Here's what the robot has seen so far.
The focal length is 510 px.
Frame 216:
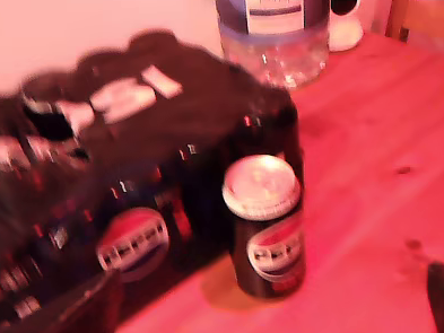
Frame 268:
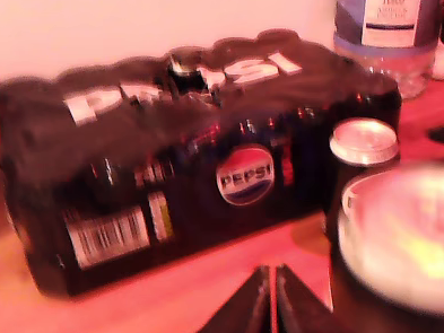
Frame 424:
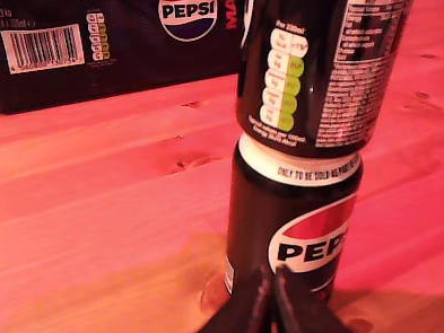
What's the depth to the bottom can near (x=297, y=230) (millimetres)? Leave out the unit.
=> 236
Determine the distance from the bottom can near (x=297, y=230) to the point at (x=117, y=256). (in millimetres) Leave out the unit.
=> 139
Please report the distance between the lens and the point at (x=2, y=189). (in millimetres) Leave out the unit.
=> 376
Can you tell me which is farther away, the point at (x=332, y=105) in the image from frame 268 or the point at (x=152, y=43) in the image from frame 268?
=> point at (x=152, y=43) in the image from frame 268
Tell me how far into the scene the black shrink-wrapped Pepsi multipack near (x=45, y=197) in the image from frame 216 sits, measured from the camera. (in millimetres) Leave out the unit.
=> 396
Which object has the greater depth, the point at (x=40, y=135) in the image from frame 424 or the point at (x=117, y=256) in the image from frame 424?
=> point at (x=40, y=135) in the image from frame 424
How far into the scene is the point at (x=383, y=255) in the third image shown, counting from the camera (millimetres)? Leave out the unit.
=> 338
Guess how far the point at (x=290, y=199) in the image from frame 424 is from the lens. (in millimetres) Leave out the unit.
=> 227
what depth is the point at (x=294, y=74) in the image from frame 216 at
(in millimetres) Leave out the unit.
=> 696
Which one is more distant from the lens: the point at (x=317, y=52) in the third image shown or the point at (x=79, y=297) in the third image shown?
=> point at (x=79, y=297) in the third image shown
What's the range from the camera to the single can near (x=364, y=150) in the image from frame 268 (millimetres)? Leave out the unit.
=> 428
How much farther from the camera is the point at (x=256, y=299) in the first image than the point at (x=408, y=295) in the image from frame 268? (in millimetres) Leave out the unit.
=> 299
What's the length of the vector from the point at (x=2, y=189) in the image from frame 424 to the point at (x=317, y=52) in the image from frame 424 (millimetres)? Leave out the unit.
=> 277
